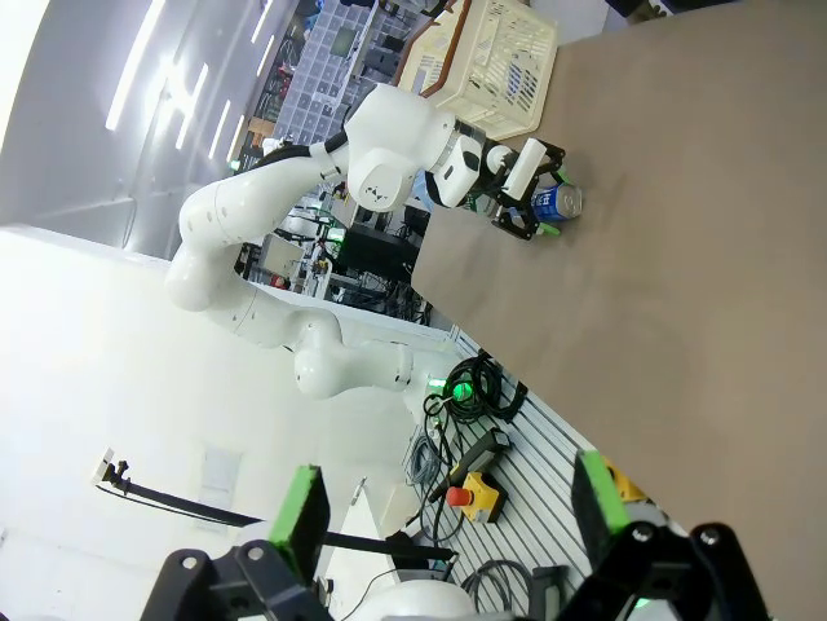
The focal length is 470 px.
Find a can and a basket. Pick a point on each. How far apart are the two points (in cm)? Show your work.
Can: at (558, 203), depth ≈ 66.0 cm
Basket: at (469, 42), depth ≈ 71.0 cm
Gap in the image plane ≈ 33.2 cm
Depth gap = 71.0 - 66.0 = 5.0 cm
Straight-line distance = √(gap in the image plane² + depth gap²) = √(33.2² + 5.0²) = 33.6 cm
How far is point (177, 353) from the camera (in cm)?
126.3
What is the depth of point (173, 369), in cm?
127.0
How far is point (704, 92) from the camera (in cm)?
43.9
